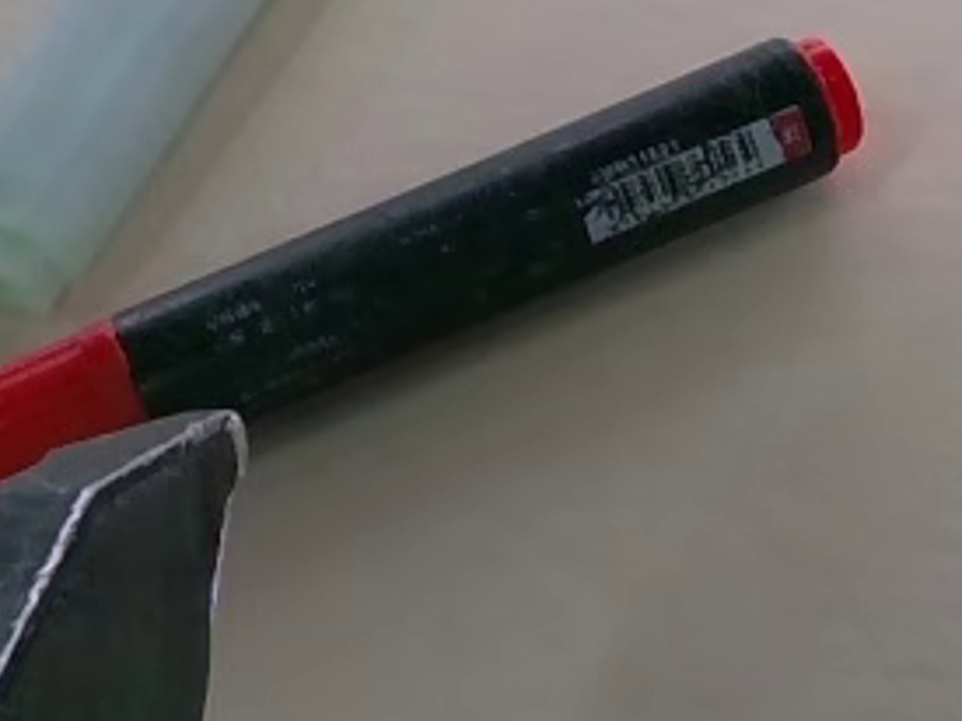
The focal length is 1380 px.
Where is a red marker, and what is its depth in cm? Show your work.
Location: (372, 274)
Edge pixels: (333, 221), (391, 360)
Apparent size = √((391 − 333)² + (360 − 221)²) = 151 px
True size ≈ 1.8 cm
Depth = focal length × true size ÷ apparent size = 1380 × 1.8 ÷ 151 = 16.5 cm
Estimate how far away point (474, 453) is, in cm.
15.1
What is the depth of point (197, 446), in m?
0.090
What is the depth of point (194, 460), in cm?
8.9
